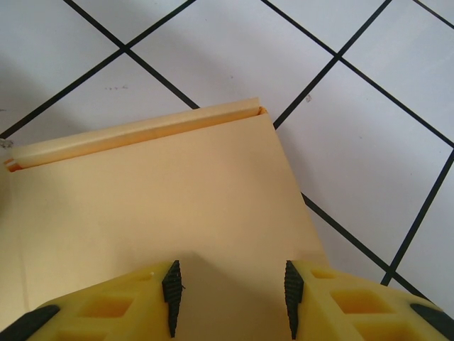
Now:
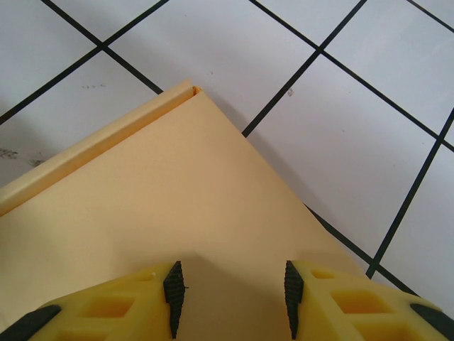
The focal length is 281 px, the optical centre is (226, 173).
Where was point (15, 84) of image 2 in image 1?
[40, 85]
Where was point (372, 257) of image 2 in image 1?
[389, 264]
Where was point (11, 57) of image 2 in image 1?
[37, 58]
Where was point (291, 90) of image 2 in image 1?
[309, 96]
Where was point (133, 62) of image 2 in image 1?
[155, 65]
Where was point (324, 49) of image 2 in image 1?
[342, 56]
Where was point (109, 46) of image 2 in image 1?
[132, 49]
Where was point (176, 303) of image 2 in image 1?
on the gripper
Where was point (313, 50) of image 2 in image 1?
[332, 56]
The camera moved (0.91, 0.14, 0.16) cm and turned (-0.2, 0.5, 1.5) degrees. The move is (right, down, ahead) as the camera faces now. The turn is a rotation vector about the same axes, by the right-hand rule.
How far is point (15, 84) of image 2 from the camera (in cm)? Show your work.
Match in image 1: (40, 85)
Lens distortion: small
Corrected for the turn = (40, 85) rotated by (0.2, -0.5, -1.5) degrees = (34, 88)
Shift in x = 34 - 15 = 19 px
Pixels from centre = 34 - 226 = -192 px
Depth = (focal length * move right - pixels from centre * move ahead) / shift = (281 * 0.91 - (-192) * 0.16) / 19 = (255.71 - (-30.72)) / 19 = 286.43 / 19 = 15.1 cm
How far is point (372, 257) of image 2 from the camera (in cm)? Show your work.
Match in image 1: (389, 264)
Lens distortion: small
Corrected for the turn = (389, 264) rotated by (0.2, -0.5, -1.5) degrees = (388, 258)
Shift in x = 388 - 372 = 16 px
Pixels from centre = 388 - 226 = 162 px
Depth = (focal length * move right - pixels from centre * move ahead) / shift = (281 * 0.91 - 162 * 0.16) / 16 = (255.71 - 25.92) / 16 = 229.79 / 16 = 14.4 cm
